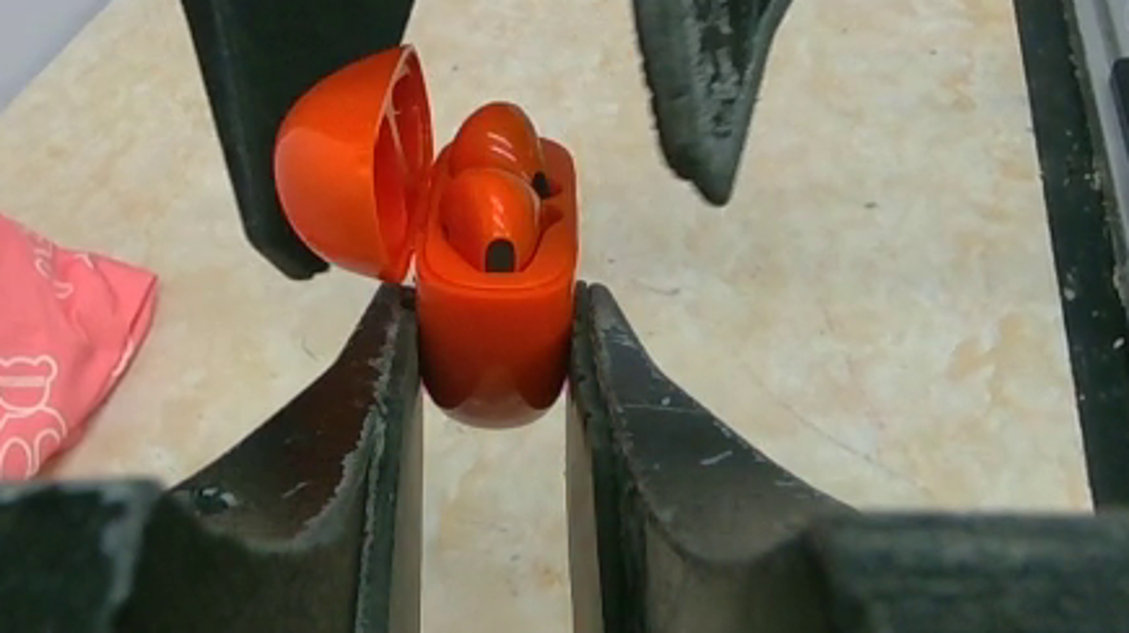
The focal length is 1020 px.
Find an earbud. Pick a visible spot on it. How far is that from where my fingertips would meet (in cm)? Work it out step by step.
Where the fingertips would meet: at (502, 311), depth ≈ 14.9 cm
Earbud: at (491, 206), depth ≈ 12.4 cm
Forward = object depth - fingertip depth = 12.4 - 14.9 = -2.5 cm
Right of the fingertips ≈ -0.1 cm
Down from the fingertips ≈ -1.6 cm
Straight-line distance = √(forward² + right² + down²) = √((-2.5)² + (-0.1)² + (-1.6)²) = 3.0 cm
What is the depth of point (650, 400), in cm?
9.9
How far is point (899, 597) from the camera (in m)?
0.034
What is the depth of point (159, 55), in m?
0.786
